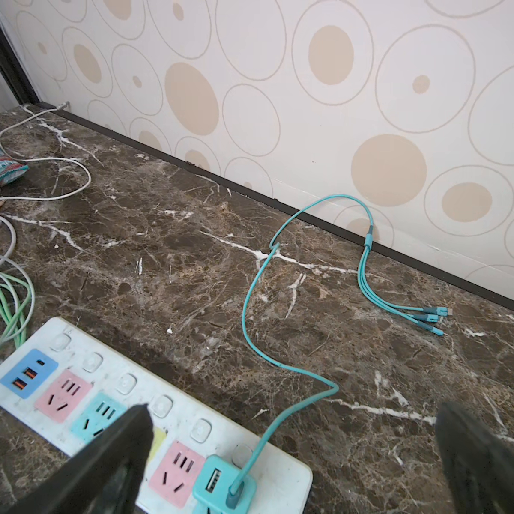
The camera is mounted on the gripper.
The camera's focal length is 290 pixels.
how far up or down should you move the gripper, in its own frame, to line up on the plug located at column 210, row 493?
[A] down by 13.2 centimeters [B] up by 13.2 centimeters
[A]
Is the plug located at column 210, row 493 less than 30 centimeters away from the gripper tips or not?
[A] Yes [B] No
[A]
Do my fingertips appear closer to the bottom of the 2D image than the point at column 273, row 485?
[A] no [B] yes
[A]
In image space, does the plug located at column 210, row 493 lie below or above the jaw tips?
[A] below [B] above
[A]
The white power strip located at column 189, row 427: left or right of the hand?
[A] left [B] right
[A]
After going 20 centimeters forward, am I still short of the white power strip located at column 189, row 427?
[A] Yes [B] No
[B]
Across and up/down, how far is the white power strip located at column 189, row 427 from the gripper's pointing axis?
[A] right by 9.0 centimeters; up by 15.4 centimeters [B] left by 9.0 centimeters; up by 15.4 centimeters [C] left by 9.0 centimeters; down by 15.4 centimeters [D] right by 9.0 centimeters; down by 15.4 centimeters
[C]
